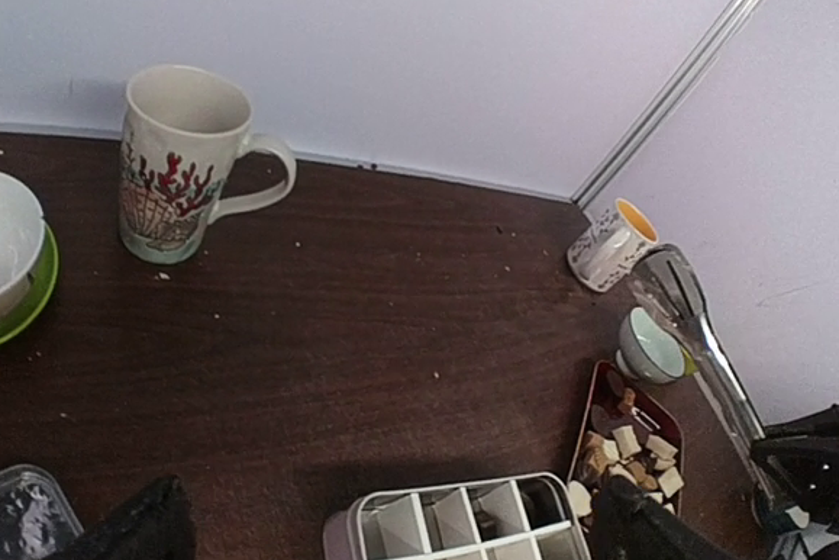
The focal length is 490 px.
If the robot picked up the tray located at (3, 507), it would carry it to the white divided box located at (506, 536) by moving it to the right in the frame.
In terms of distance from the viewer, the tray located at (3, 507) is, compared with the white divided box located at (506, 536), closer.
